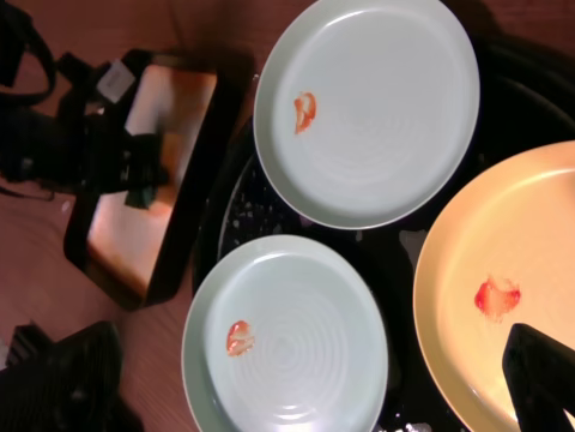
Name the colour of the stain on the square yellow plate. The yellow plate is round; its stain is red.
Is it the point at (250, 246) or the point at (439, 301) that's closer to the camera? The point at (439, 301)
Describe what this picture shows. Two pale green plates and a yellow one, each with a reddish smear, sit on a dark surface above a reddish-brown tabletop, with a black-rimmed tray and dark equipment at the left.
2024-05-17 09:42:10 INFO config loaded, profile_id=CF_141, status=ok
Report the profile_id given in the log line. The profile_id is CF_141.
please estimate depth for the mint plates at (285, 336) Around 0.325 m
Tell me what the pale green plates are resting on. A black surface, possibly a tray.
